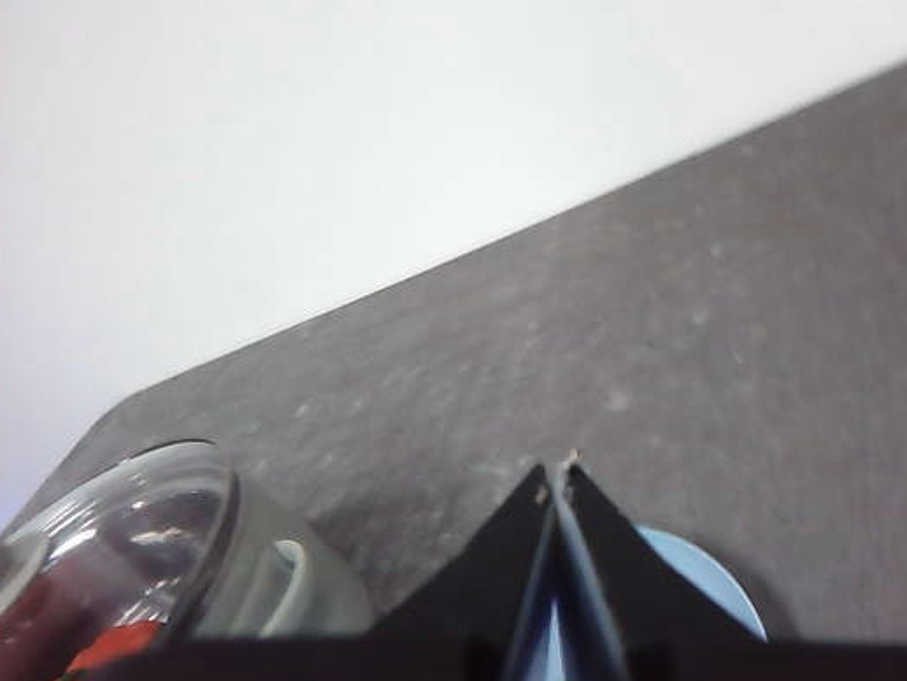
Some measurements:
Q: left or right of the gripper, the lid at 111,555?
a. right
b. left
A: b. left
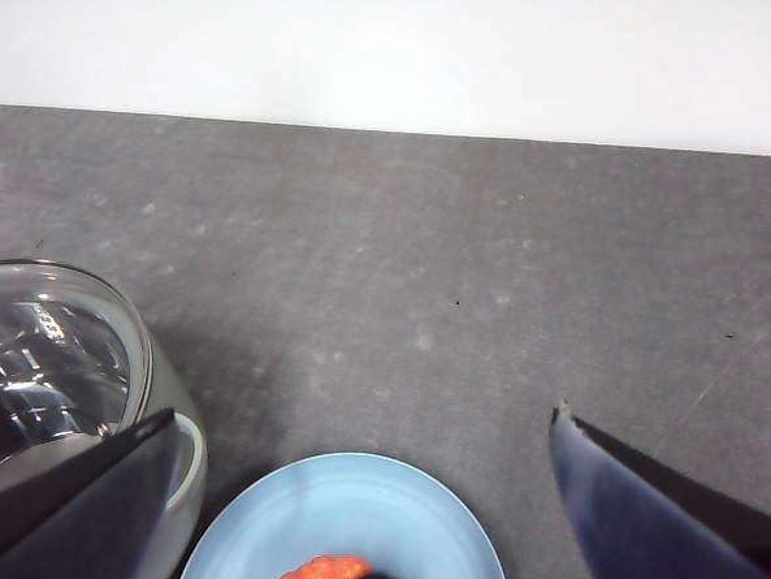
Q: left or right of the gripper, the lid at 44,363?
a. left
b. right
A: a. left
